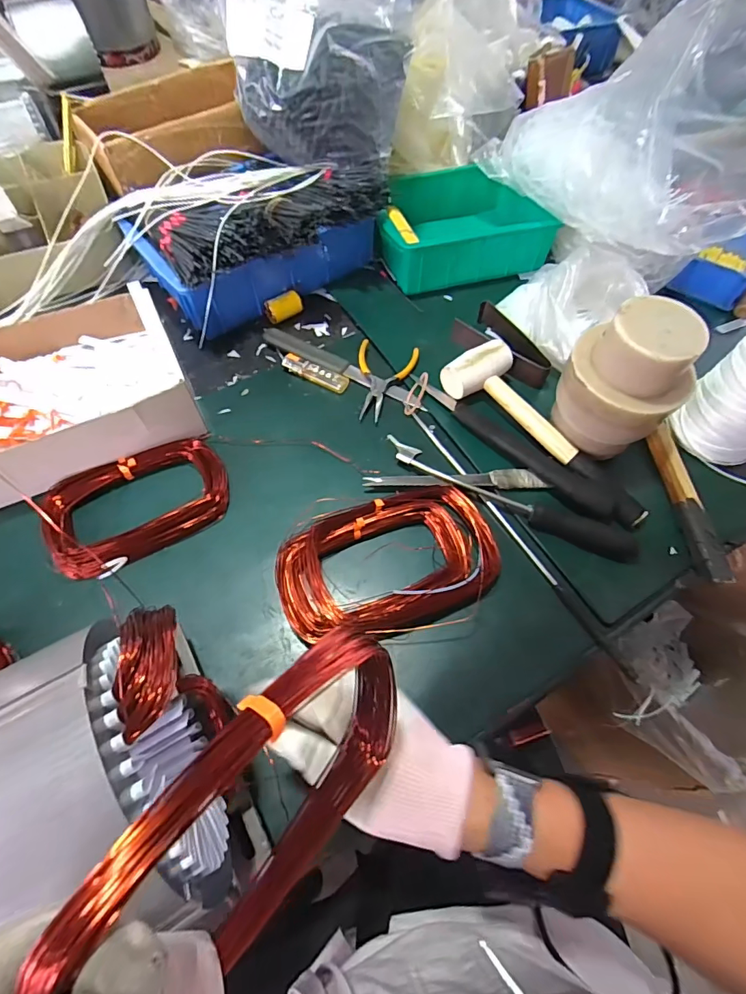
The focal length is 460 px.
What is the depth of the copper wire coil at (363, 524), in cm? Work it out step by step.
Edge pixels: (281, 605), (493, 534)
True size across the view ≈ 20.7 cm
Size in pixels = √((493 − 281)² + (605 − 534)²) = 224 px
Depth = focal length × true size / size in pixels = 460 × 20.7 / 224 = 42.5 cm
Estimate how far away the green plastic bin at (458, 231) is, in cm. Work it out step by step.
Edge pixels: (379, 252), (560, 222)
True size across the view ≈ 26.4 cm
Size in pixels = √((560 − 379)² + (252 − 222)²) = 183 px
Depth = focal length × true size / size in pixels = 460 × 26.4 / 183 = 66.4 cm
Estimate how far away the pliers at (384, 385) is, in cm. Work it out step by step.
Edge pixels: (363, 339), (362, 420)
True size across the view ≈ 9.8 cm
Size in pixels = √((363 − 362)² + (420 − 339)²) = 81 px
Depth = focal length × true size / size in pixels = 460 × 9.8 / 81 = 55.7 cm
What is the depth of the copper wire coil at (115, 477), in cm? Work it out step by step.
Edge pixels: (45, 543), (226, 469)
True size across the view ≈ 19.7 cm
Size in pixels = √((226 − 45)² + (543 − 469)²) = 196 px
Depth = focal length × true size / size in pixels = 460 × 19.7 / 196 = 46.2 cm
